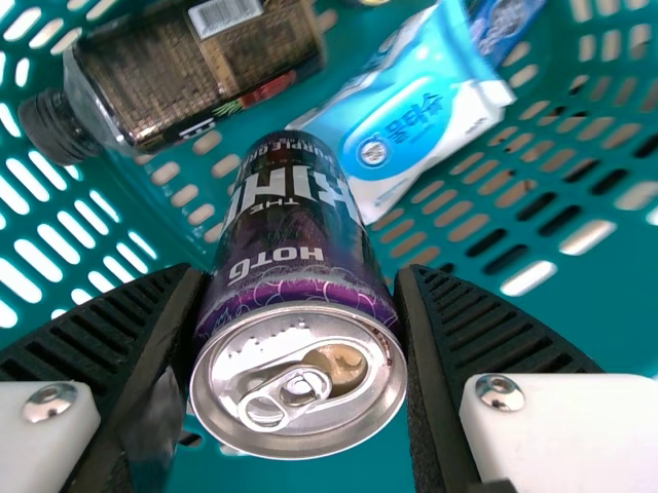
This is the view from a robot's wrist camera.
How far off is the purple can near (x=294, y=231) from whoever took this picture, in inches?

Around 4.5 inches.

What's the camera's distance to the dark bottle near (x=196, y=72), in inches?

Around 7.9 inches.

distance camera point (x=414, y=81)
(in inches)

Around 9.1 inches.

I'd like to know the distance between the purple can near (x=294, y=231) and the blue-white packet near (x=402, y=129). (in inches)

Around 5.9 inches.

Now find how far the dark bottle near (x=196, y=72) is from point (x=519, y=27). (in inches)

Around 8.1 inches.

How far away from the viewer does the blue-white packet near (x=402, y=129) sit, in inches?

Around 9.4 inches.

How far from the camera would you say point (x=308, y=278) is, in inches?

Around 3.8 inches.

